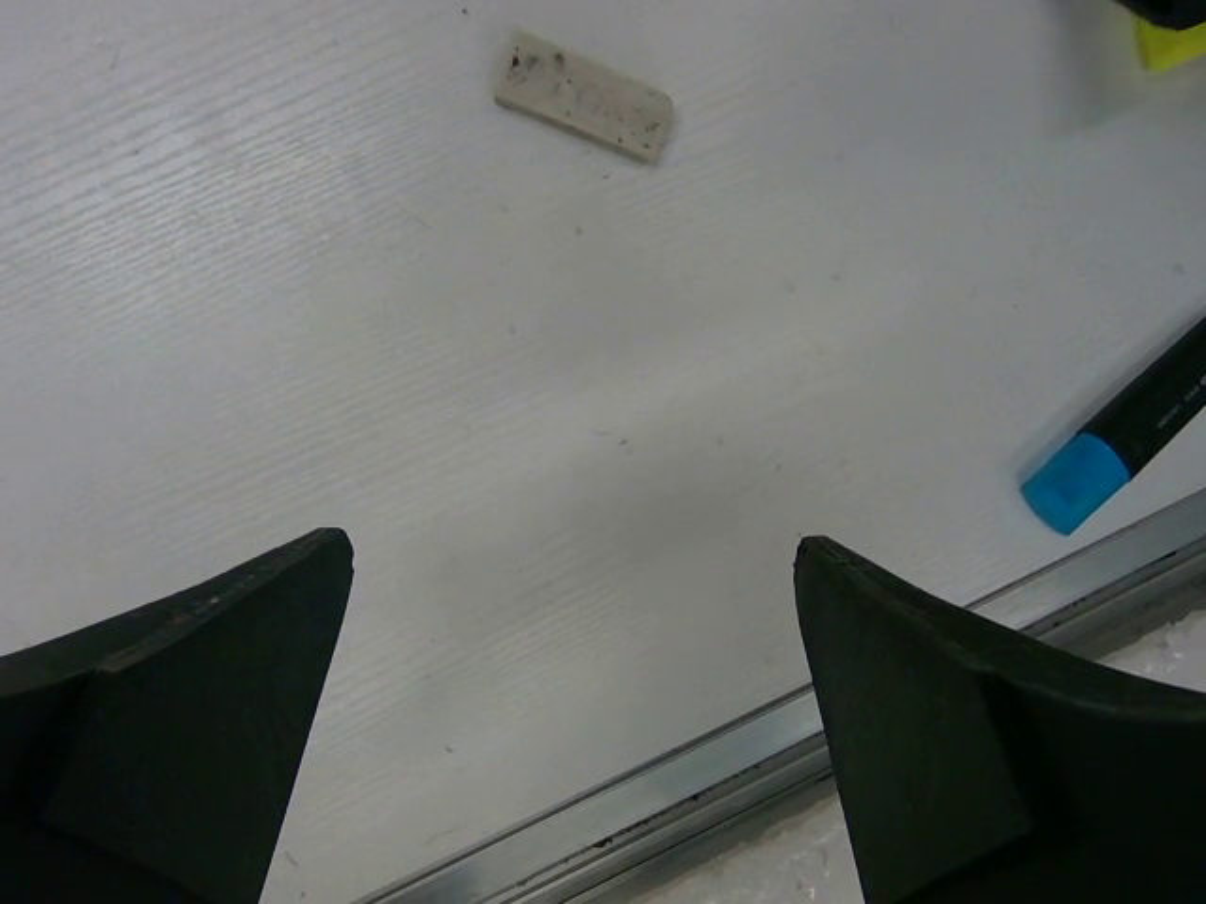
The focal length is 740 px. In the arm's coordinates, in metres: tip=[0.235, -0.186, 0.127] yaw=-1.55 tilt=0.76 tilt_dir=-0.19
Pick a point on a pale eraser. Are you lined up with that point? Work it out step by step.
Pale eraser: pixel (562, 89)
Spot straight below the gripper: (520, 467)
Error right in the image ≈ 0.013 m
Error up in the image ≈ 0.120 m
Image right, in the arm's axes = (cos(yaw), sin(yaw)) = (cos(-1.55), sin(-1.55)) = (0.021, -1.000)
Image up, in the arm's axes = (-sin(yaw), cos(yaw)) = (1.000, 0.021)
Move = error right × image right + error up × image up = 0.013 × (0.021, -1.000) + 0.120 × (1.000, 0.021) = (0.120, -0.010) m
New position = tip + move = (0.235, -0.186) + (0.120, -0.010) = (0.355, -0.196) m
Distance to move = √(0.120² + (-0.010)²) = 0.120 m
Lined up (within 0.02 m)? 0.120 ≥ 0.02, so no
